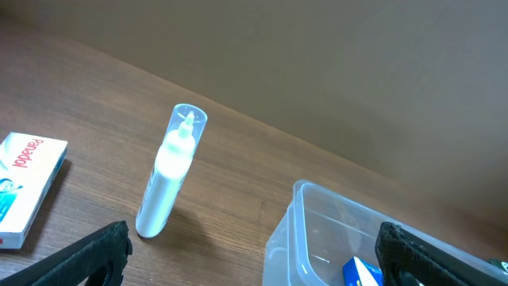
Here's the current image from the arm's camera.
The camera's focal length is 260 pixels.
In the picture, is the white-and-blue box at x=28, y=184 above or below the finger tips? In the picture, the white-and-blue box at x=28, y=184 is above the finger tips.
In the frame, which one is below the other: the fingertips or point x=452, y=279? In the frame, point x=452, y=279 is below the fingertips.
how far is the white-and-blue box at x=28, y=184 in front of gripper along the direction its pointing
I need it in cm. About 11 cm along the axis.
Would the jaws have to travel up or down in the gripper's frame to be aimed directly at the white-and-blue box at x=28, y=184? It's down in the gripper's frame.
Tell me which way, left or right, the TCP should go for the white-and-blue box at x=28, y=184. Confirmed: left.
